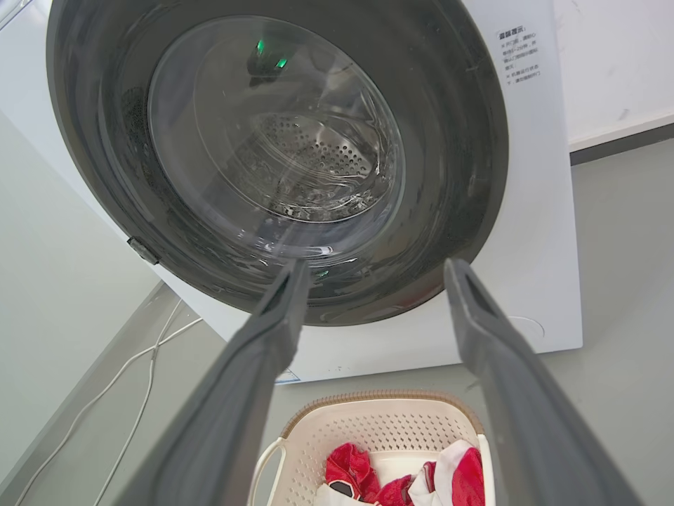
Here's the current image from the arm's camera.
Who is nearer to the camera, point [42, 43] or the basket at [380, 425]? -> That would be point [42, 43].
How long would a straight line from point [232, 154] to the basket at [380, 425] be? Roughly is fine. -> It comes to 47 cm.
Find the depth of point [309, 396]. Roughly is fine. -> Its depth is about 77 cm.
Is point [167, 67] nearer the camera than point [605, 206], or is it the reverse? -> point [167, 67]
